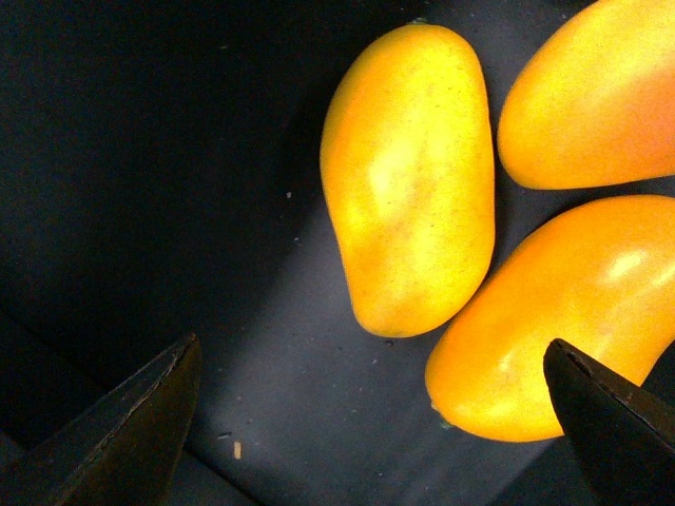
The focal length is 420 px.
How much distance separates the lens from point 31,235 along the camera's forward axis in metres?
0.238

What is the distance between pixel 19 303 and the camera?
10.09 inches

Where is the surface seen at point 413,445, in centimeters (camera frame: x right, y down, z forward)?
(3.6, 9.0, 20.0)

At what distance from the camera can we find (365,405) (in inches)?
7.92

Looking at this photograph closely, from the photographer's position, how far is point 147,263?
0.703ft

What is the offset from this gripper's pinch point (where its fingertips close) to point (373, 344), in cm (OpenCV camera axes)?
(0.9, 1.7, 9.2)

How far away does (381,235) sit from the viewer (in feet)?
0.457

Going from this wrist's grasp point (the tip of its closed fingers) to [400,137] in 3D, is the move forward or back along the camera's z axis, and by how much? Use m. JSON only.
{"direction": "forward", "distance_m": 0.030}

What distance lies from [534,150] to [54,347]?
282 mm

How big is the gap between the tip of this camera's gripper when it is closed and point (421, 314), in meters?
0.054

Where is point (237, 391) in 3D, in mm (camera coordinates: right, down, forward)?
(-53, 70, 220)

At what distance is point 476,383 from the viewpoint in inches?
5.89

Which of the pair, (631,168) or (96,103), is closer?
(631,168)

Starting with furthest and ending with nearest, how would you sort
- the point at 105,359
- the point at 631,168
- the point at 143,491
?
the point at 105,359
the point at 631,168
the point at 143,491

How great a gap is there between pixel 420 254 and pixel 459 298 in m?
0.025

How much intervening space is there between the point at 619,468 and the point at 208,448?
0.215 metres

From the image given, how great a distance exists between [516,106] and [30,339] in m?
0.300

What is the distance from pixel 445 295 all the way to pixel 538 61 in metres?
0.081

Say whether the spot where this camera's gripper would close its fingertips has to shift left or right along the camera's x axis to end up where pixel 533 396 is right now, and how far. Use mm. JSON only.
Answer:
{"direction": "right", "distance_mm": 57}

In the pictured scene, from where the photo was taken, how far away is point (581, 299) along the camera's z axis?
0.133 m

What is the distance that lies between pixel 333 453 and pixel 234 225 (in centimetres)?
12.5

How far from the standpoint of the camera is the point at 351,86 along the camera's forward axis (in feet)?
0.463

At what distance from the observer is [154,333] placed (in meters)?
0.226

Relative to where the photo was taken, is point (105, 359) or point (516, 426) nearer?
point (516, 426)

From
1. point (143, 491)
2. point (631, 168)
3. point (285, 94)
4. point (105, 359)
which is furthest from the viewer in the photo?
point (105, 359)

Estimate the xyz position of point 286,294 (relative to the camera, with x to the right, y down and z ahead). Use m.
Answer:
(-0.024, 0.017, 0.198)

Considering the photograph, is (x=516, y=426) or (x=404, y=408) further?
(x=404, y=408)
